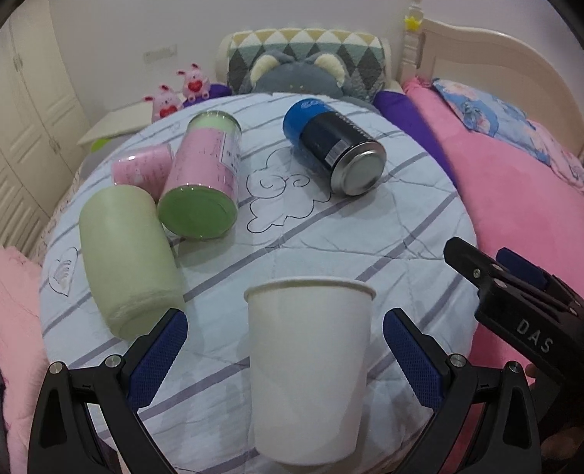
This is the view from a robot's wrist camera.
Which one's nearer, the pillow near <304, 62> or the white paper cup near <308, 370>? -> the white paper cup
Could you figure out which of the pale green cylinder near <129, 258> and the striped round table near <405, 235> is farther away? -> the striped round table
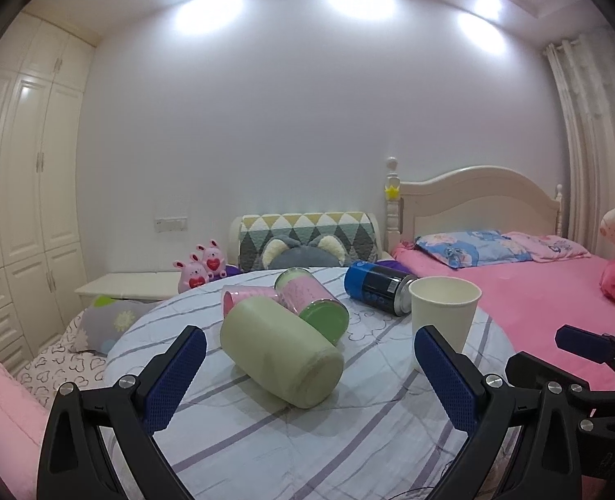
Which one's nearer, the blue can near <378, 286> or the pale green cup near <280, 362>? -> the pale green cup
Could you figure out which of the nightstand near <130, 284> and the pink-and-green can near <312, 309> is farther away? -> the nightstand
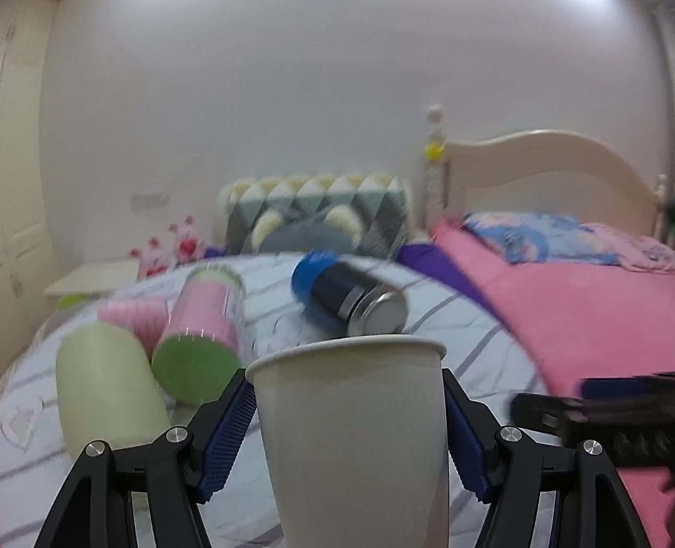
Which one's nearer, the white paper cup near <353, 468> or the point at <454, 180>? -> the white paper cup near <353, 468>
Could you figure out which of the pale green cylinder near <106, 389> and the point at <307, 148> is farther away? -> the point at <307, 148>
